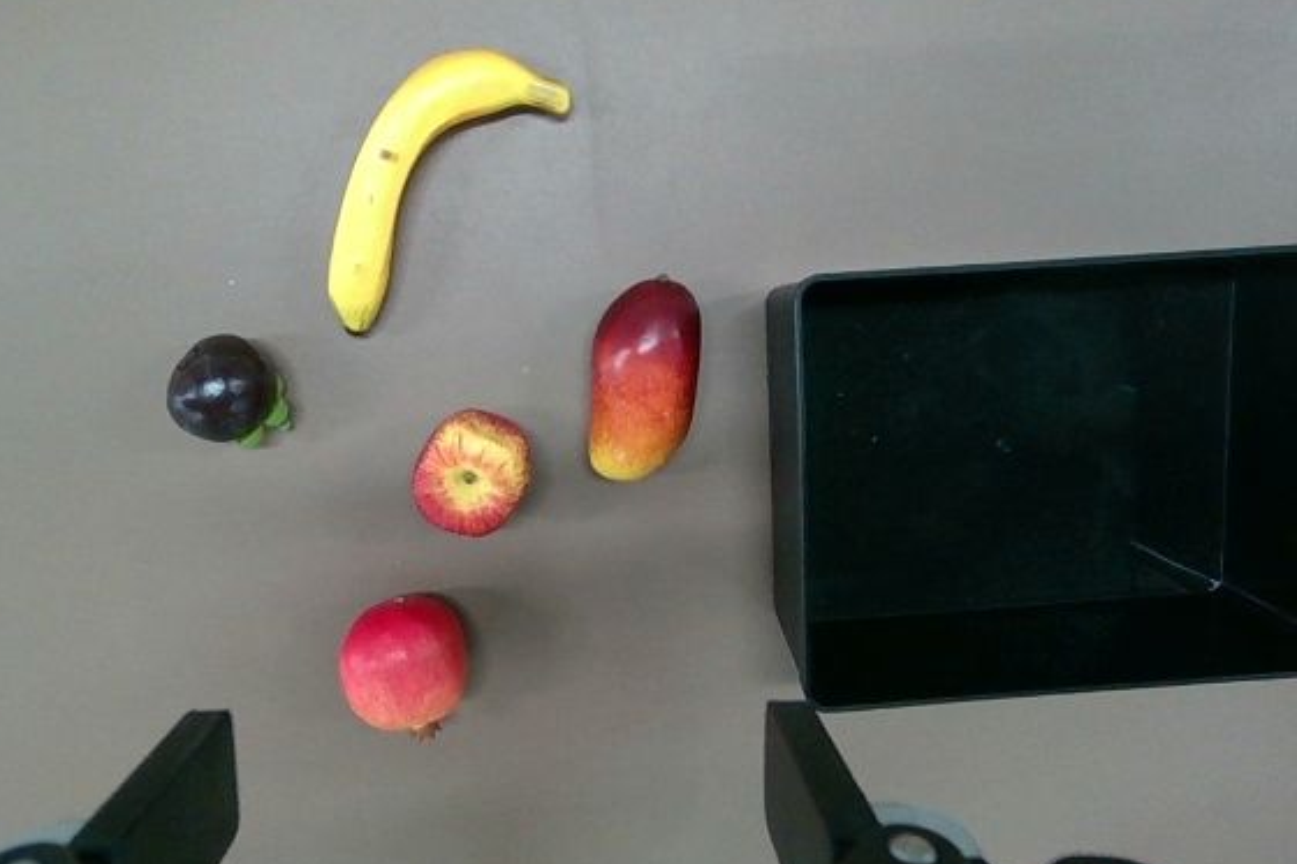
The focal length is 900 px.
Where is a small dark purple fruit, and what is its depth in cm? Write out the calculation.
Pixel: (223, 397)
Edges: (195, 344), (254, 446)
Apparent span = √((254 − 195)² + (446 − 344)²) = 118 px
Real span ≈ 6.9 cm
Distance = focal length × real span / apparent span = 900 × 6.9 / 118 = 52.6 cm
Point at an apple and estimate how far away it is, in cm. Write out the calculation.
Pixel: (471, 473)
Edges: (443, 529), (500, 415)
Apparent span = √((500 − 443)² + (529 − 415)²) = 127 px
Real span ≈ 7.3 cm
Distance = focal length × real span / apparent span = 900 × 7.3 / 127 = 51.7 cm
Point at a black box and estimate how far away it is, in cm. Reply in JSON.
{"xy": [1036, 457], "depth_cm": 57.8}
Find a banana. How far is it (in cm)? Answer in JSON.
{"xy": [459, 86], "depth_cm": 50.3}
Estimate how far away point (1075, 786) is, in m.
0.615
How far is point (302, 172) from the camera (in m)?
0.540
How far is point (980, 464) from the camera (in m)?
0.578
